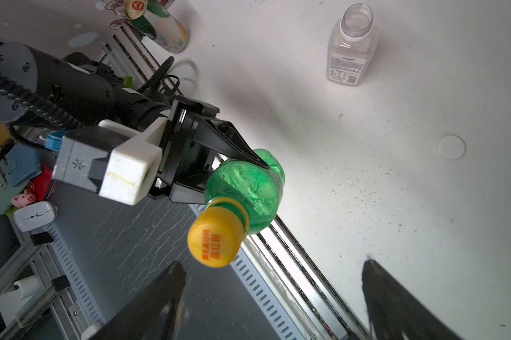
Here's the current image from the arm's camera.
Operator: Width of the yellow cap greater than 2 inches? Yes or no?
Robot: No
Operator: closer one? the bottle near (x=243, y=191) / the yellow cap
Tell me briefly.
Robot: The yellow cap.
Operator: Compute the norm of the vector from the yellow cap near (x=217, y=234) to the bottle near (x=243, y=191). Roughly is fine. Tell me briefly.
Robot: They're about 2 inches apart.
